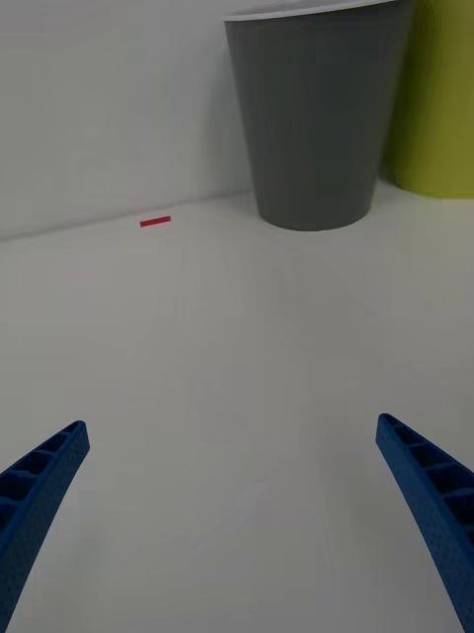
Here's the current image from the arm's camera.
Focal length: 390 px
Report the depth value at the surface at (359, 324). 14.0 in
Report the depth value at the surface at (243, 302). 15.8 in
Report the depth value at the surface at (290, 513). 8.7 in
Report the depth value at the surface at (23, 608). 7.8 in
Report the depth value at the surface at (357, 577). 7.5 in
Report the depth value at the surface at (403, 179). 22.2 in
